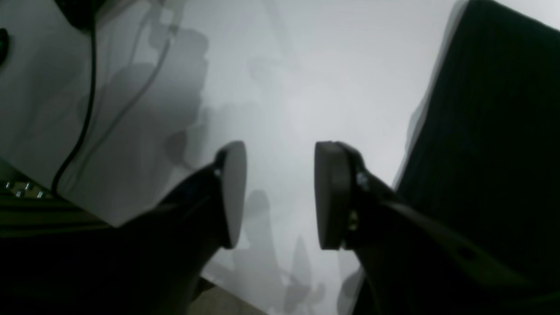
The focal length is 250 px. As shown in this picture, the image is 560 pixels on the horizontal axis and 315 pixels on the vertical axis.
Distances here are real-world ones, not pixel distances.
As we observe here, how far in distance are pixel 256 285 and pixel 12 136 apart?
1.054 ft

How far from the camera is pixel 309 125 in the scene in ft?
0.800

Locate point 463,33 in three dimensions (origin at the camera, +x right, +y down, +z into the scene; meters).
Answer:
(0.169, -0.114, 0.227)

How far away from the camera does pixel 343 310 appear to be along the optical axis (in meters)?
0.214

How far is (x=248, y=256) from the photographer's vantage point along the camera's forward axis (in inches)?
9.26

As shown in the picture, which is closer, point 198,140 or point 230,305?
point 198,140

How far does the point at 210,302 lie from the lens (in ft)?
3.062

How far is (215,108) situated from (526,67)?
11.27 inches

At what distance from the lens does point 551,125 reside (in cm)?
20.3

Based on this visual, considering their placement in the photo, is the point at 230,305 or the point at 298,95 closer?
the point at 298,95

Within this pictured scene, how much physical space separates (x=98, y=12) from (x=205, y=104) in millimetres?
179

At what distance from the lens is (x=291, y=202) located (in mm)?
235

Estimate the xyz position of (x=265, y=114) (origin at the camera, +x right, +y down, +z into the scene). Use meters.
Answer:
(-0.014, -0.043, 0.254)

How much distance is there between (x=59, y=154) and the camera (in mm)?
271

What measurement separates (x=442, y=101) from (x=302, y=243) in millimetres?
180

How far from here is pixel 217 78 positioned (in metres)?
0.263

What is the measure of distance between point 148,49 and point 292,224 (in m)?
0.239

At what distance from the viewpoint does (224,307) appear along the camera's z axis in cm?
92.0

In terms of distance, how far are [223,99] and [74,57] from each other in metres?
0.181

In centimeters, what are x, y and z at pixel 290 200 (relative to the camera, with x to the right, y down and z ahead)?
(1.0, 4.0, 23.5)

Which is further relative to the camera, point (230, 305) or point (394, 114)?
point (230, 305)
